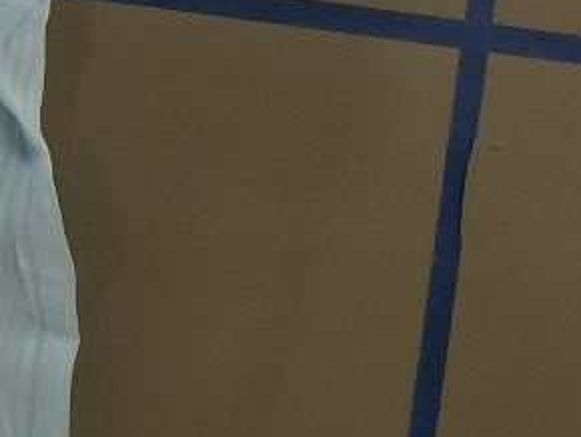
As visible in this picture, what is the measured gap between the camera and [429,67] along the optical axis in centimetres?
32.6

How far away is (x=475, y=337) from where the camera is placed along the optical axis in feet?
1.08

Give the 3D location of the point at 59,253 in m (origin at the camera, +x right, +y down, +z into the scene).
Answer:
(-0.078, 0.012, 0.309)

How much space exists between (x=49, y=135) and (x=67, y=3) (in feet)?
0.15

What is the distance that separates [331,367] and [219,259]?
0.05 metres

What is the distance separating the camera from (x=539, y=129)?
0.33 m

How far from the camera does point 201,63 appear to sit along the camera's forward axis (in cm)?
31.9

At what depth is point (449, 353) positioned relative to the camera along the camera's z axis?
12.91 inches

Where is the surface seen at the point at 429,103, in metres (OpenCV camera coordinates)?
(0.049, -0.040, 0.326)

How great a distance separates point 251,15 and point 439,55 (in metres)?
0.07

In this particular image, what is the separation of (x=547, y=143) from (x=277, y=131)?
9.5cm

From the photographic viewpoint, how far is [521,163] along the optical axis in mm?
329

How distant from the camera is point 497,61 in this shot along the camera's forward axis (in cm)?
32.8

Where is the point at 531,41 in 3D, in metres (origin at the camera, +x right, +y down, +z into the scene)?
(0.084, -0.062, 0.328)

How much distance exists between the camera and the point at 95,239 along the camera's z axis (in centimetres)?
31.7

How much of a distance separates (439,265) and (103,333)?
0.12 meters

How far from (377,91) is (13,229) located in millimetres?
134

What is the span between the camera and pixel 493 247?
0.33 metres
